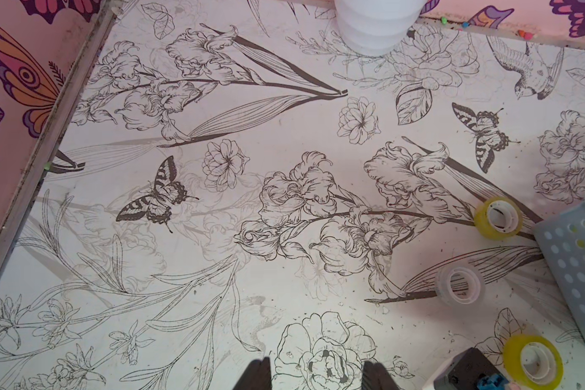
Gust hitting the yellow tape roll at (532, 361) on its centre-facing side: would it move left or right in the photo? right
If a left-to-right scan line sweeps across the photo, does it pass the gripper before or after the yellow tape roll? before
